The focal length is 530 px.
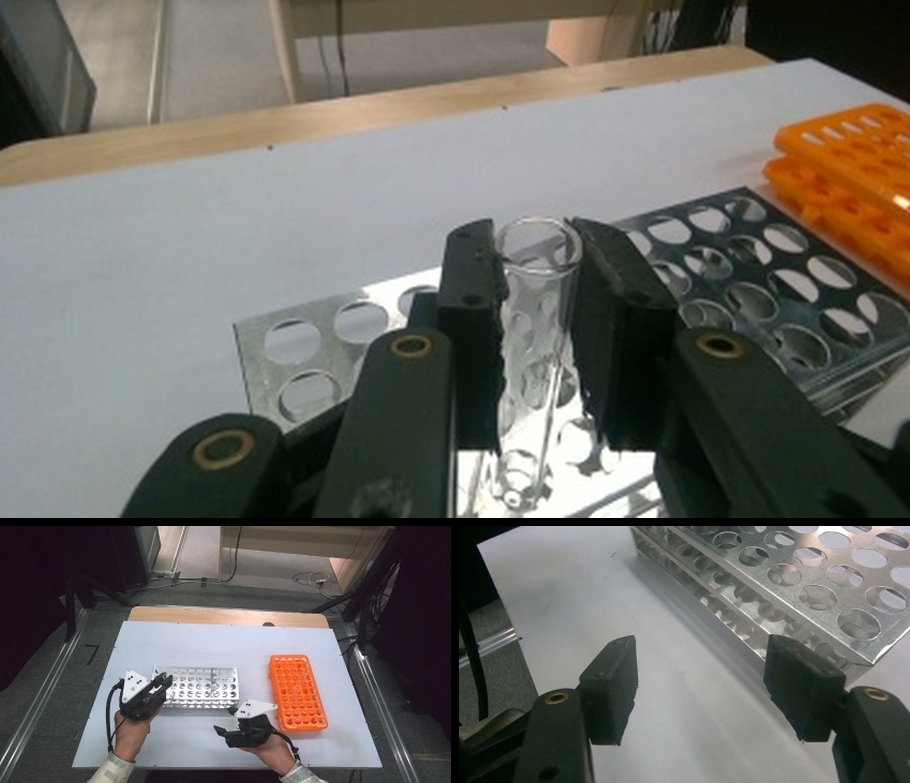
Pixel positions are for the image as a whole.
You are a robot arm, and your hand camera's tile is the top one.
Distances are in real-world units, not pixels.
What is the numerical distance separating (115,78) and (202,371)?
83.97 inches

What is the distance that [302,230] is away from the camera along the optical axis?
0.328 metres

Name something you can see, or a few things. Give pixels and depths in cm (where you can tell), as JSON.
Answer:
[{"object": "clear glass test tube", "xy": [530, 332]}, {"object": "silver metal tube rack", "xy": [741, 269], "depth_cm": 20.8}, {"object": "orange plastic tube rack", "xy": [896, 173], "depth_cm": 31.7}]

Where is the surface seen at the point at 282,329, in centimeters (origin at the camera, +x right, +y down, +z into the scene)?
(-5.9, 2.4, 18.4)

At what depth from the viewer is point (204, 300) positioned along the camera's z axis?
0.282m

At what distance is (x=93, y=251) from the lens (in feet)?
1.006

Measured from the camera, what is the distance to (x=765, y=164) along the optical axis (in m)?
0.406

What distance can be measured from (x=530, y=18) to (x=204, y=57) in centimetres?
134.5

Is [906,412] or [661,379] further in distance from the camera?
[906,412]

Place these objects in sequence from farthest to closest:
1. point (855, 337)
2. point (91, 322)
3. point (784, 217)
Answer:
point (91, 322)
point (784, 217)
point (855, 337)

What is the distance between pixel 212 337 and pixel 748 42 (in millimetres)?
1574

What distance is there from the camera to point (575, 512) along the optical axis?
0.430ft

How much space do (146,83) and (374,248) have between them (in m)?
2.009

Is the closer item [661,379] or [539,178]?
[661,379]

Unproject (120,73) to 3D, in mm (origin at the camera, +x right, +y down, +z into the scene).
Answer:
(-1232, -680, 1969)

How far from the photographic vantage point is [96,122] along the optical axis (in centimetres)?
168.5

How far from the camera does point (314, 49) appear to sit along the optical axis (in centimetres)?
152.2

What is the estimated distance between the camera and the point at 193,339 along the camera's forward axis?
26.3cm
